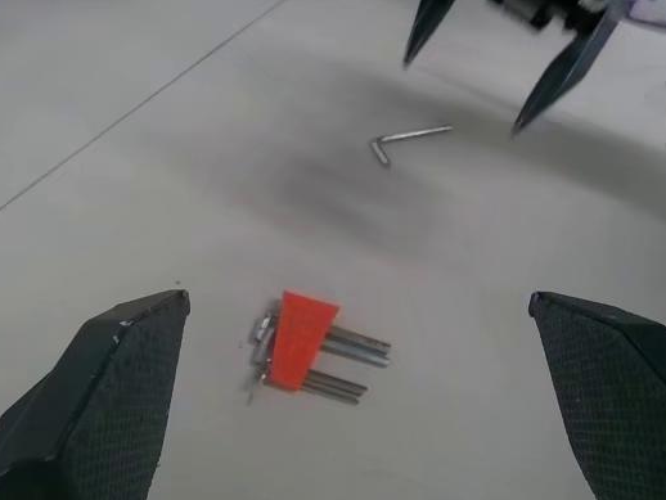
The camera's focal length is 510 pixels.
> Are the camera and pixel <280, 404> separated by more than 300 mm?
no
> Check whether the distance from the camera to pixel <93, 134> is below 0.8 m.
yes
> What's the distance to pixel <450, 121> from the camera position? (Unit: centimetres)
around 37.6 cm
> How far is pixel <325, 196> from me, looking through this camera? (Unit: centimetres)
around 31.1 cm
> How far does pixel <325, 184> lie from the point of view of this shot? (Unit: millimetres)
around 317 mm
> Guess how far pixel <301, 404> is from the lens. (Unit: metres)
around 0.226 m
